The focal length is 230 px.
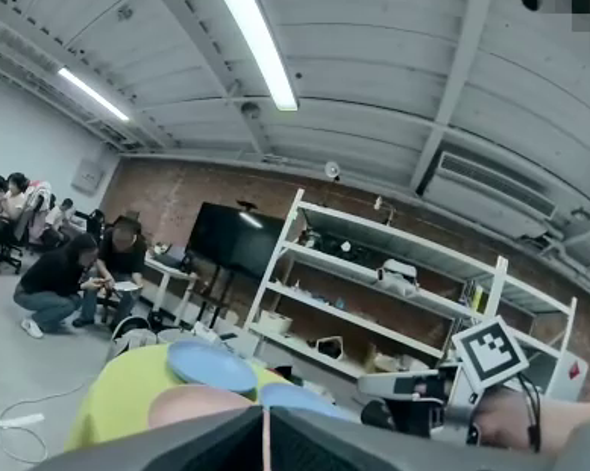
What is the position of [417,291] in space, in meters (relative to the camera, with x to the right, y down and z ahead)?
(1.008, 0.414, 1.741)

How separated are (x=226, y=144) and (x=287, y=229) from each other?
2248 mm

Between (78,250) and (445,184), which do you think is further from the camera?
(445,184)

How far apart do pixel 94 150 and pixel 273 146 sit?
3863mm

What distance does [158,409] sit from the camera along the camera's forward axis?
243 mm

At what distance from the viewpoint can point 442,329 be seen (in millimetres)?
2154

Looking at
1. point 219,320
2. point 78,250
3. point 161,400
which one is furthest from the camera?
point 219,320

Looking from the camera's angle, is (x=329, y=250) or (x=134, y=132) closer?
(x=329, y=250)

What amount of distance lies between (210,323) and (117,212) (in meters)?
3.166

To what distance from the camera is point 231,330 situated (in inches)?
101.56

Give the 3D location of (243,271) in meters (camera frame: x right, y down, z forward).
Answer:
(-0.547, 0.377, 2.371)

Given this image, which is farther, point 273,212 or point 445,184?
point 273,212

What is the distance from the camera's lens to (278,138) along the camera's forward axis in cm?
309.9

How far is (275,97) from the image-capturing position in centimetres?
190.9

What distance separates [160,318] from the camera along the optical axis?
1981mm

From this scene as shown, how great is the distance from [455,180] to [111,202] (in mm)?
5586

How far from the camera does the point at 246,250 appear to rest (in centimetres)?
242.6

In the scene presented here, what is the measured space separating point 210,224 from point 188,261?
697 millimetres

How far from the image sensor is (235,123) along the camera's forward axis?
9.979 feet

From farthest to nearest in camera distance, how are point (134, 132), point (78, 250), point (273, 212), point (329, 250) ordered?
point (134, 132) → point (273, 212) → point (329, 250) → point (78, 250)

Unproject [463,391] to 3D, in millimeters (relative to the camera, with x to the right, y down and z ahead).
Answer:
(173, 140, 168)

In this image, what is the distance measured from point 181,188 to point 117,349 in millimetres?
2978

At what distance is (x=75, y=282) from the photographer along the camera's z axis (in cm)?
123.6
